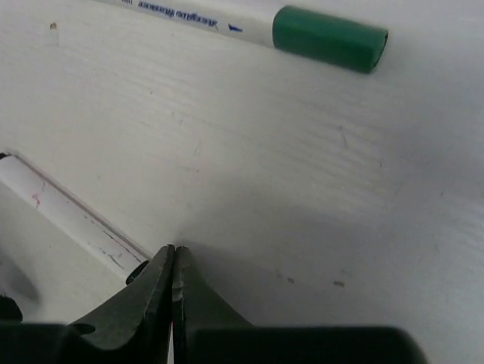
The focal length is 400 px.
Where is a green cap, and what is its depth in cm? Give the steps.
Pixel: (342, 42)
Opposite edges: (273, 26), (382, 52)
Size in pixels = √((382 − 273)² + (52 − 26)²) = 112 px
Real size ≈ 3.1 cm
Depth = focal length × real size / size in pixels = 400 × 3.1 / 112 = 11.1 cm
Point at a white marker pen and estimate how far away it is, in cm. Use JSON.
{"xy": [87, 231], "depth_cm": 17.2}
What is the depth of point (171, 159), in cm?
14.9
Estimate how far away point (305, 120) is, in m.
0.12
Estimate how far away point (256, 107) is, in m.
0.13
